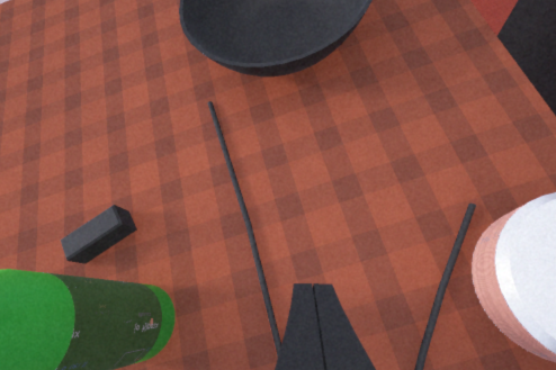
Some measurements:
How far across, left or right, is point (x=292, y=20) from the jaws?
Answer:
left 0.6 cm
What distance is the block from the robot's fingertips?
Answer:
17.1 cm
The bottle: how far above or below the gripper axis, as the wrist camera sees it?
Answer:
down 1.4 cm
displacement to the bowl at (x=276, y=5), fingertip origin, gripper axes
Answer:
left 2.0 cm, then up 14.4 cm, then forward 22.5 cm
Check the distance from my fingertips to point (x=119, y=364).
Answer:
12.4 cm
